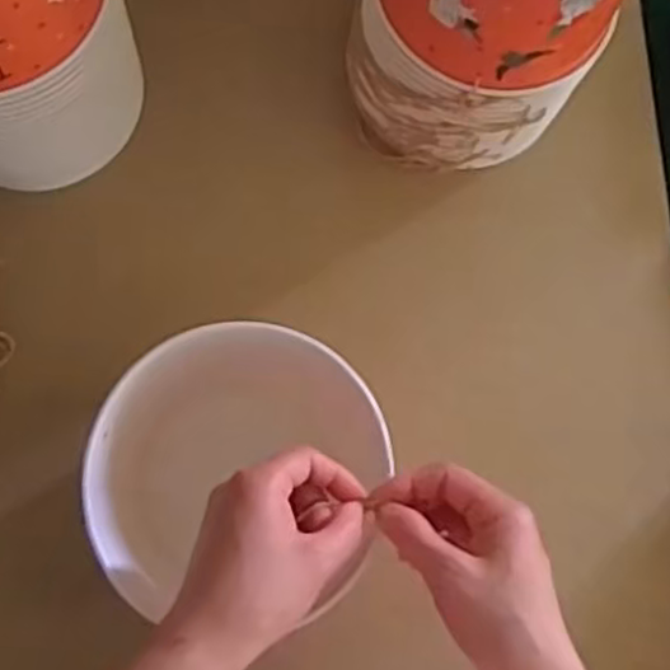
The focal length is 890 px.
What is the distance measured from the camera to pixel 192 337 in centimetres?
50.7

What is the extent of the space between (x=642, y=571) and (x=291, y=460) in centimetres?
29.3

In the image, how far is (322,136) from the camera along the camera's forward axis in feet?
2.683

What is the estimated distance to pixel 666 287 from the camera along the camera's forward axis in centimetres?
66.2

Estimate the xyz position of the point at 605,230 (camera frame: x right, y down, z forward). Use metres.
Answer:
(0.196, -0.077, 0.659)

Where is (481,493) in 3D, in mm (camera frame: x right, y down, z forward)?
(73, 78, 475)

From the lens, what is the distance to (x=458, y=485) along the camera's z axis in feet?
1.575

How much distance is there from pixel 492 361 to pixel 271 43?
0.339m

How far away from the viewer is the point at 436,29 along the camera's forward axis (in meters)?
0.520

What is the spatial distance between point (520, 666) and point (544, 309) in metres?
0.291

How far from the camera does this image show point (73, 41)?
495 millimetres

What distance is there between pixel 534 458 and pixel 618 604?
4.02 inches

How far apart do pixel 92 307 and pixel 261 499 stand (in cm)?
31.8

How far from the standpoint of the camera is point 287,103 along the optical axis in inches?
31.33

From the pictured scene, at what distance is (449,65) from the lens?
0.538m

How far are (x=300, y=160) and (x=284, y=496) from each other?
430 millimetres

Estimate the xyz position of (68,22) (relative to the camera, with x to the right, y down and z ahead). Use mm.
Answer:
(-153, -178, 481)

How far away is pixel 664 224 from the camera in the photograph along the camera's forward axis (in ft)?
2.186
